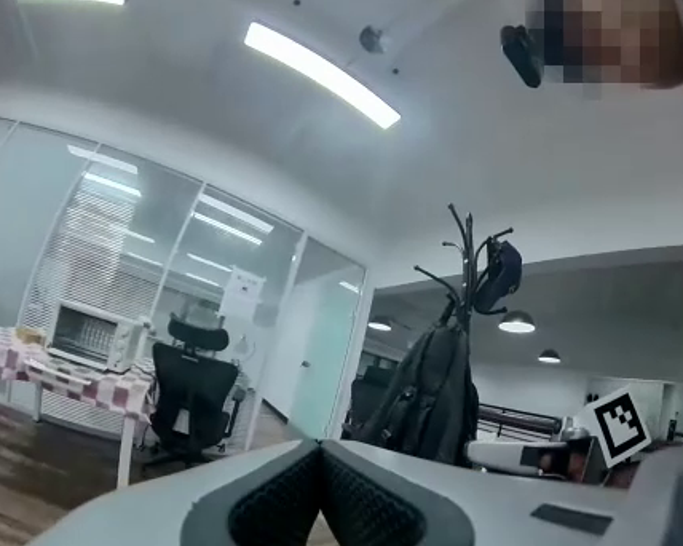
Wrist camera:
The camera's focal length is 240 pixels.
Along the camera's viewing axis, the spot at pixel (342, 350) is 105.0 in out.
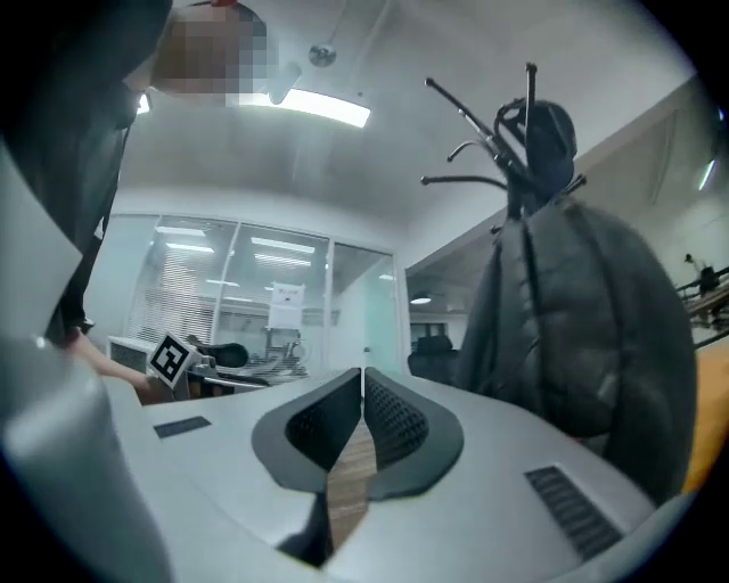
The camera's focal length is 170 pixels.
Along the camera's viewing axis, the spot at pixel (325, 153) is 73.2 in out.
